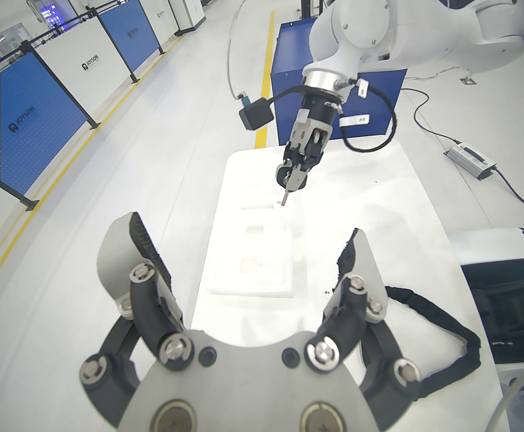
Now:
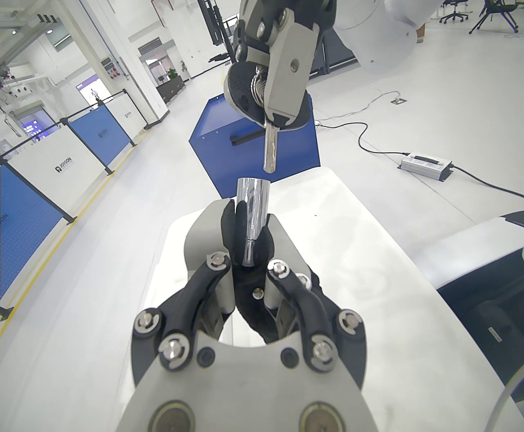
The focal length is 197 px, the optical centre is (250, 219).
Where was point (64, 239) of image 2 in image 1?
[88, 143]
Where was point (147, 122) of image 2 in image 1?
[179, 28]
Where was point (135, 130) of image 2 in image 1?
[165, 35]
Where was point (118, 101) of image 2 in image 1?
out of view
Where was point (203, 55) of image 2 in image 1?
out of view
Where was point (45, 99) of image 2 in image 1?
out of view
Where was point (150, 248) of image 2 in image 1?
[179, 172]
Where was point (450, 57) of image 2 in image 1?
out of view
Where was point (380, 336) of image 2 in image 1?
[410, 283]
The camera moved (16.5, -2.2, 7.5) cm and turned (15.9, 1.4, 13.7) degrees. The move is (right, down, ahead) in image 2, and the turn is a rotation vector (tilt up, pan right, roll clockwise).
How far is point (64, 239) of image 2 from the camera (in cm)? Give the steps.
Same point in image 1: (88, 143)
Lens distortion: too large to triangulate
Estimated depth ≈ 249.9 cm
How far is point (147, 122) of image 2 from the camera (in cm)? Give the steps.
Same point in image 1: (179, 28)
Lens distortion: too large to triangulate
Estimated depth ≈ 560.0 cm
